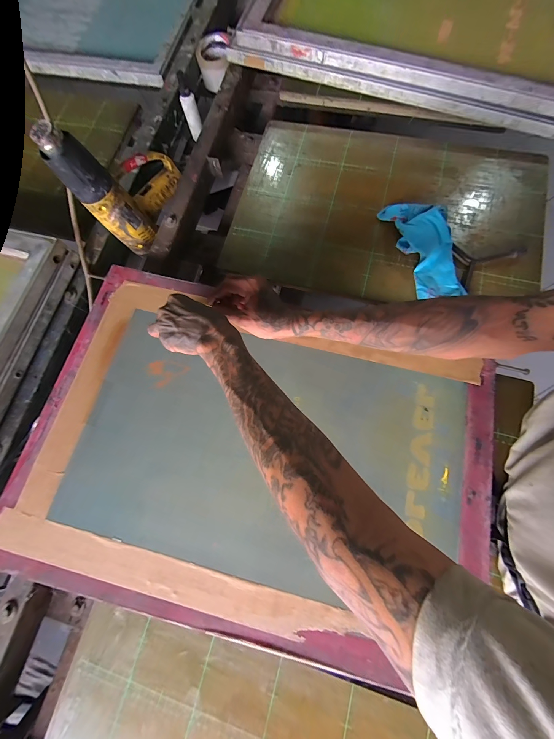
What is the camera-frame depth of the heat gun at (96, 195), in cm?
49.7
